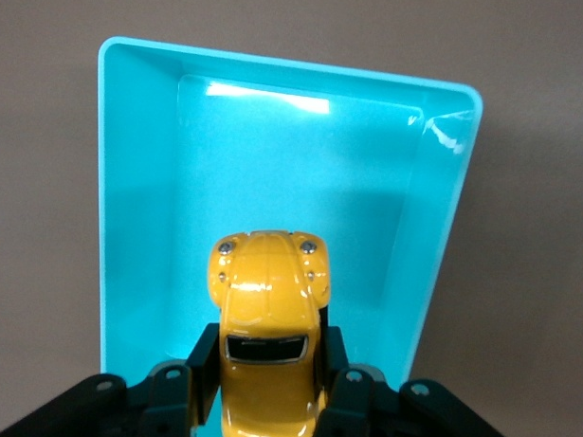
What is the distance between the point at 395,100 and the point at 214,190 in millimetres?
182

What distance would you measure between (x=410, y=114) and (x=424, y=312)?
166 mm

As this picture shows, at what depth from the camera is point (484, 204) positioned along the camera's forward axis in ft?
1.078

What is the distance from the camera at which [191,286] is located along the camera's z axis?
0.386 m

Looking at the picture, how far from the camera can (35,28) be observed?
33.3 centimetres

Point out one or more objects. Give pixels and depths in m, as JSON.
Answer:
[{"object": "bin", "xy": [142, 227], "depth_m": 0.320}, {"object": "car", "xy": [266, 296], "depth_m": 0.134}]

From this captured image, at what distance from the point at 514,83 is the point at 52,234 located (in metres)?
0.464

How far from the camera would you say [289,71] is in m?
0.241

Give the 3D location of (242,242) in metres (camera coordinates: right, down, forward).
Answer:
(-0.020, 0.010, 0.151)

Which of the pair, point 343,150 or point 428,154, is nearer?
point 428,154

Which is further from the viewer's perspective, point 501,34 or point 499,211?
point 499,211

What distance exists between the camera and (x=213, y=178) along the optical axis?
1.153ft

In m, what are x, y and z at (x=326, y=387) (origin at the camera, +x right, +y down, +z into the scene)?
(0.013, 0.061, 0.131)

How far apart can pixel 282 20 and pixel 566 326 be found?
0.388 meters

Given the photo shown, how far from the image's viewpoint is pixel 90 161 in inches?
14.22

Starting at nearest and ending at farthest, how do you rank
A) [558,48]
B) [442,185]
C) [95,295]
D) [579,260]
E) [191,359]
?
[191,359] → [442,185] → [558,48] → [579,260] → [95,295]

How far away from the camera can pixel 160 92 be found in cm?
30.8

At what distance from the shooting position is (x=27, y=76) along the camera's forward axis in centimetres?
34.6
